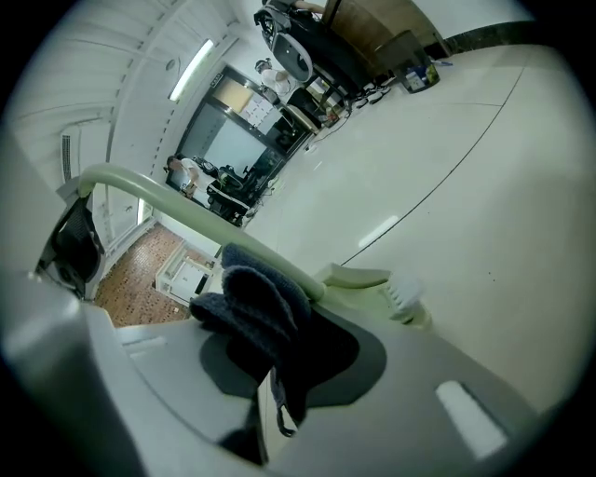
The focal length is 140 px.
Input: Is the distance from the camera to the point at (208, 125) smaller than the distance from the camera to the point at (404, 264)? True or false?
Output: False.
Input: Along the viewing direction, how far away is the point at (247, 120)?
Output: The point at (247, 120) sits about 8.2 feet away.
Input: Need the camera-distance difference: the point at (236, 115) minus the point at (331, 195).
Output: 6.4 feet farther.
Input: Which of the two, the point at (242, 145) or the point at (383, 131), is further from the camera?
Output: It's the point at (242, 145).
